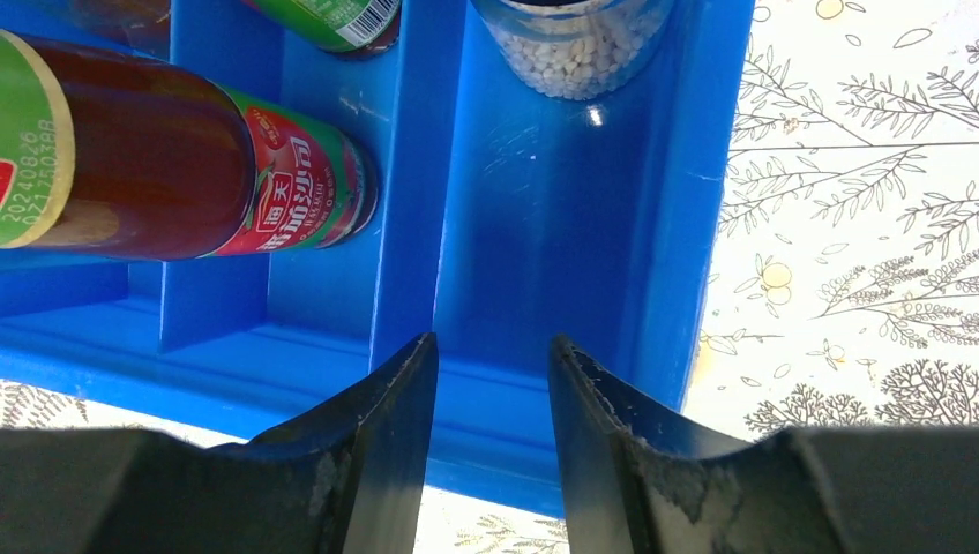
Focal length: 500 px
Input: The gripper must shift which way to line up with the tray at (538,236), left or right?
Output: right
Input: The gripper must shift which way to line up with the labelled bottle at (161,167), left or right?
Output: left
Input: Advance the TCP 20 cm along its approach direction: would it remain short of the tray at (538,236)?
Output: no
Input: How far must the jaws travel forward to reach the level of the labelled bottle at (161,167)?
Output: about 1.7 cm
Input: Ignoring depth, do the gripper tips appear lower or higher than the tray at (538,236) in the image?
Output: lower
